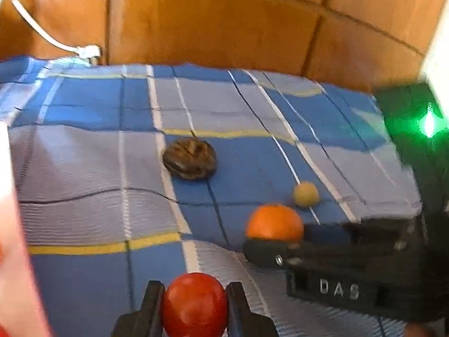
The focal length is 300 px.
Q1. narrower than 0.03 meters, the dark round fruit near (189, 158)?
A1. no

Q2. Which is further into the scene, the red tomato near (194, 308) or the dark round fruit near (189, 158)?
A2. dark round fruit

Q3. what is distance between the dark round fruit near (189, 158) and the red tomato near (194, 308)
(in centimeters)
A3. 17.1

